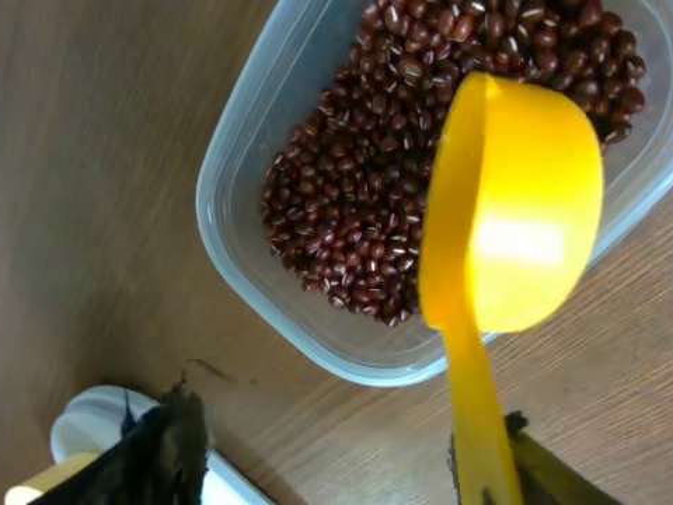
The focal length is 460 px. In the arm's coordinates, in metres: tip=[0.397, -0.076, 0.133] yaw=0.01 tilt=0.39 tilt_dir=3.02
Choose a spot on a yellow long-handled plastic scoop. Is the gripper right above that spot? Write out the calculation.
Yellow long-handled plastic scoop: at (515, 211)
Where the gripper would land: (449, 225)
Offset right in the picture ≈ 0.028 m
Offset up in the picture ≈ 0.041 m
Picture right, in the arm's axes = (cos(yaw), sin(yaw)) = (cos(0.01), sin(0.01)) = (1.000, 0.010)
Picture up, in the arm's axes = (-sin(yaw), cos(yaw)) = (-0.010, 1.000)
Move = offset right · picture right + offset up · picture up = 0.028 · (1.000, 0.010) + 0.041 · (-0.010, 1.000) = (0.028, 0.041) m
Target = tip + move = (0.397, -0.076) + (0.028, 0.041) = (0.425, -0.035) m
Length of the move = √(0.028² + 0.041²) = 0.050 m
Lined up (within 0.02 m)? 0.050 ≥ 0.02, so no
